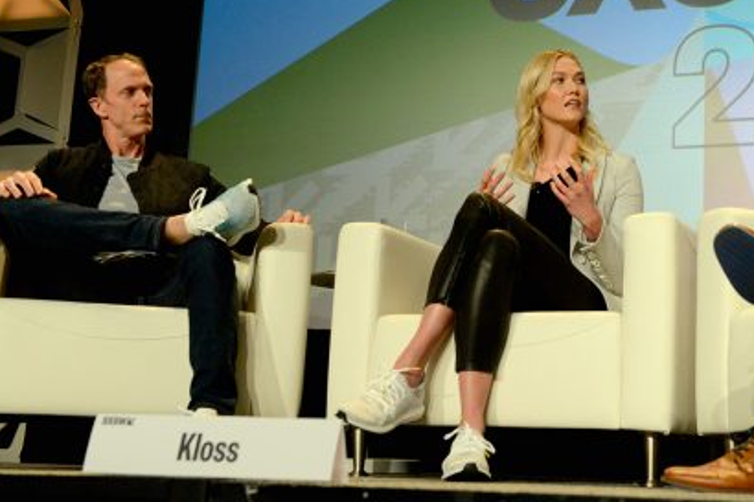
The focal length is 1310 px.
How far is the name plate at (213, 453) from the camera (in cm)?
184.1
